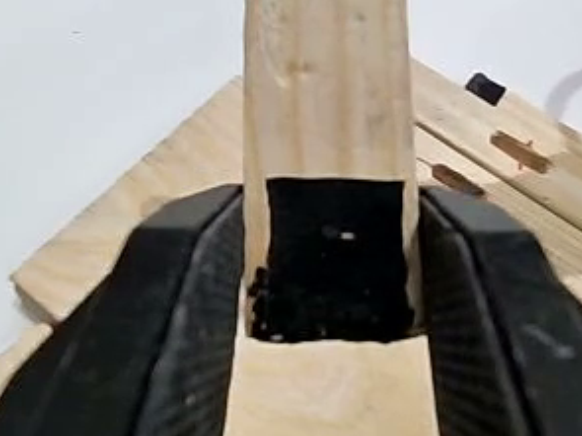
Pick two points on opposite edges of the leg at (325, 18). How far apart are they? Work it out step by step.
Actual size: about 2.8 cm
Endpoints: (245, 19), (407, 17)
Apparent size = sqrt((407 - 245)^2 + (19 - 17)^2) = 162 px
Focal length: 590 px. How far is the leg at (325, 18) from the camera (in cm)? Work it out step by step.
Depth = focal length * actual size / apparent size = 590 * 2.8 / 162 = 10.2 cm
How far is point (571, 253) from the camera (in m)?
0.260
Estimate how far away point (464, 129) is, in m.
0.292
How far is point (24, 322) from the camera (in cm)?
25.5
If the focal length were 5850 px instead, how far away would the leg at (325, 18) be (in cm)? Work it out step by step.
Depth = focal length * actual size / apparent size = 5850 * 2.8 / 162 = 101.1 cm
